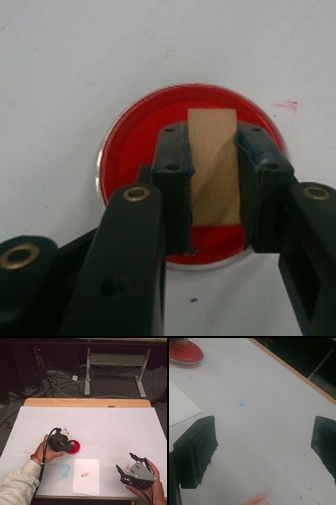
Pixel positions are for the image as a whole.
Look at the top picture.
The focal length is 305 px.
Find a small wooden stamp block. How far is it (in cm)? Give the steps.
Location: (213, 161)
Opposite edges: (212, 109), (216, 225)
Size in the image = √((216 − 212)² + (225 − 109)²) = 116 px
Actual size ≈ 3.8 cm
Distance from the camera = focal length × actual size ÷ size in the image = 305 × 3.8 ÷ 116 = 10.0 cm
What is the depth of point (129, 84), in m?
0.150
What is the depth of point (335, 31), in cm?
15.8
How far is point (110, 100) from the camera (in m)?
0.148
